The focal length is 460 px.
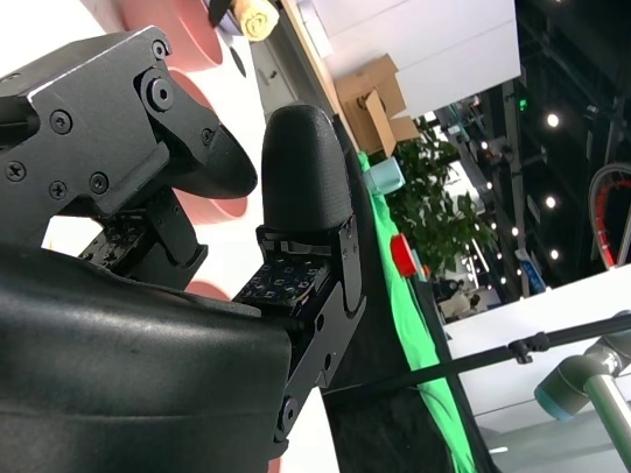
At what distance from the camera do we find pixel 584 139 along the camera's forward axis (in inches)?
161.05

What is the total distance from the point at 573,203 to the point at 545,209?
265mm

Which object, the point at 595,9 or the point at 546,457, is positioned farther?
the point at 595,9

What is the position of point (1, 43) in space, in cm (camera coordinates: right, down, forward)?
(-18.2, -11.2, 25.6)

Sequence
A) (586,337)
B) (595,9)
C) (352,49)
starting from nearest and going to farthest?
(586,337) → (352,49) → (595,9)

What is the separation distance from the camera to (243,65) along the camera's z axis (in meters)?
0.78

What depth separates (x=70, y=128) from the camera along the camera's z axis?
73 mm

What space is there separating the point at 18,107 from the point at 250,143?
621 mm

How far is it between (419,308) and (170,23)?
0.97 metres

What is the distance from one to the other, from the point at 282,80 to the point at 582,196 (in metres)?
3.79

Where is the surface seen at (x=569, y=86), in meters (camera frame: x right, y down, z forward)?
(2.171, -1.282, 3.931)

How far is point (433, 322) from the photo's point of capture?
131.7 centimetres

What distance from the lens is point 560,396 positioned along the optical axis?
1336mm

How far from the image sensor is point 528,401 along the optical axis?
199.8 cm

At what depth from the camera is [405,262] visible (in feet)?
3.51

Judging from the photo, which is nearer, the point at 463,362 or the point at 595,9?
the point at 463,362

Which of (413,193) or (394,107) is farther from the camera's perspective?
(413,193)

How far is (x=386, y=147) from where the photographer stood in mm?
2246

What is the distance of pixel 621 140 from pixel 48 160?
14.587 ft

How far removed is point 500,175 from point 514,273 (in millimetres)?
1001

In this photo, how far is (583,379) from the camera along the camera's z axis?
1.30 meters

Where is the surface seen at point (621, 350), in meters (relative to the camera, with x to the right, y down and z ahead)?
(1.037, 0.386, 1.586)

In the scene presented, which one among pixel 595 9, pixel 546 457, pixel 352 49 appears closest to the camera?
pixel 546 457
